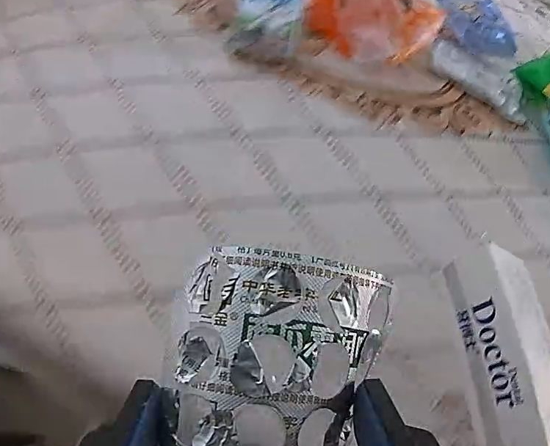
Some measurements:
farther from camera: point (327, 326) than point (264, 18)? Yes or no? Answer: no
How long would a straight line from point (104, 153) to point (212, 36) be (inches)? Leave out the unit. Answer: 5.7
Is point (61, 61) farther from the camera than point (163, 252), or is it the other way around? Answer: point (61, 61)
